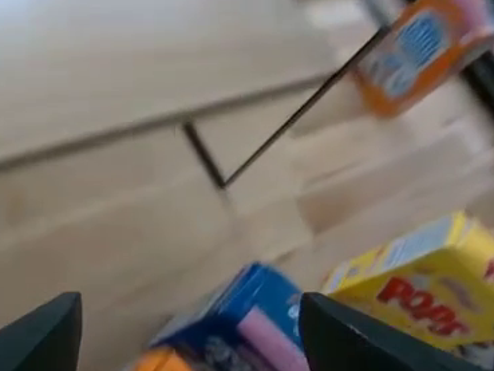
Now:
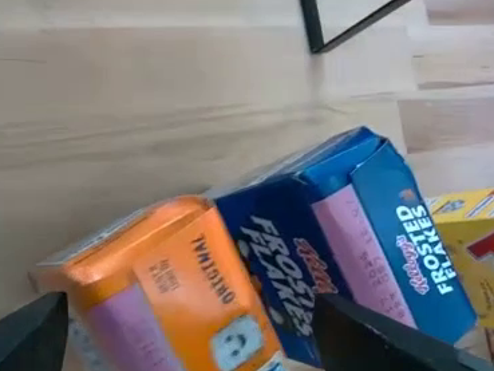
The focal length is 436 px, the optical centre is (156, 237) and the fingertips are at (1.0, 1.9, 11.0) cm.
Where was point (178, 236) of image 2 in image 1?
out of view
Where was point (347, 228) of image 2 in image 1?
[263, 333]
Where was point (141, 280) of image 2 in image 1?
out of view
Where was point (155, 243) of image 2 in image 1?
out of view
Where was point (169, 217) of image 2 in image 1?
[147, 369]
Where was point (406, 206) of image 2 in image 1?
[293, 308]
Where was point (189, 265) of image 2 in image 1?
out of view
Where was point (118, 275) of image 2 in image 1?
out of view
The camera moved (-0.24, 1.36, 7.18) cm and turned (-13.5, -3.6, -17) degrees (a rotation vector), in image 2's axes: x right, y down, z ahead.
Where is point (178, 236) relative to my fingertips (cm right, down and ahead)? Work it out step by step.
Same point in image 1: out of view, so can't triangulate
Estimated depth ≈ 10.7 cm
Right of the camera = (x - centre x) × depth / focal length = (178 - 156) × 10.7 / 436 = 0.5 cm
Down from the camera = (y - centre y) × depth / focal length = (236 - 237) × 10.7 / 436 = 0.0 cm
From the fingertips = (right, down, depth) - fingertips = (0.5, 0.0, 10.7) - (1.0, 1.9, 11.0) = (-0.5, -1.9, -0.3) cm
Between the fingers? no
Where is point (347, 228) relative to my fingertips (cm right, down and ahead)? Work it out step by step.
Same point in image 1: (263, 333)
Lens distortion: small
Corrected for the turn = (263, 333) rotated by (13.5, 3.6, 17) degrees = (271, 261)
Parallax in x = 271 - 347 = -76 px
Pixels from centre = 271 - 156 = 115 px
Depth = (focal length × move right - pixels from centre × move ahead) / parallax = (436 × (-0.24) - 115 × 7.18) / (-76) = (-104.64 - 825.7) / (-76) = -930.34 / (-76) = 12.2 cm
Right of the camera = (x - centre x) × depth / focal length = (347 - 156) × 12.2 / 436 = 5.3 cm
Down from the camera = (y - centre y) × depth / focal length = (228 - 237) × 12.2 / 436 = -0.3 cm
From the fingertips = (right, down, depth) - fingertips = (5.3, -0.3, 12.2) - (1.0, 1.9, 11.0) = (4.3, -2.2, 1.2) cm
Between the fingers? no
